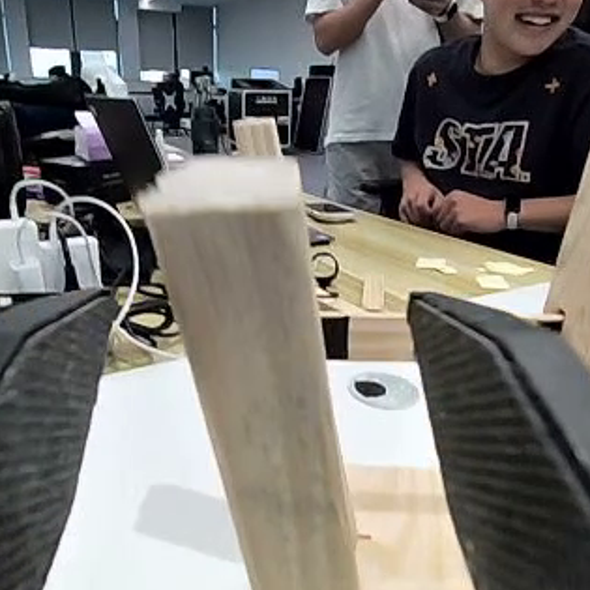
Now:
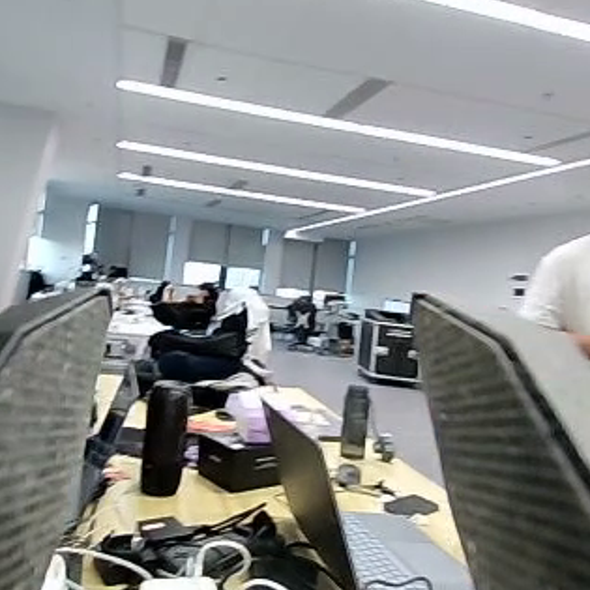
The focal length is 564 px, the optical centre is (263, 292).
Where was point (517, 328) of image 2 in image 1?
moved
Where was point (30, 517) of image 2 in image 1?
on the gripper
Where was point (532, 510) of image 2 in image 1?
on the gripper
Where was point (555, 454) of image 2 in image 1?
on the gripper
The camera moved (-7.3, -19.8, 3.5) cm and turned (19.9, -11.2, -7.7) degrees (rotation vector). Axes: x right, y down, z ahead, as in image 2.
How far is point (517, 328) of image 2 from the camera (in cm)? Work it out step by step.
Same point in image 1: it moved, so can't triangulate
Depth ≈ 7.4 cm
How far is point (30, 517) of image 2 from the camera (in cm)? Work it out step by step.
Same point in image 1: it moves with the camera, so can't triangulate
Depth ≈ 6.9 cm
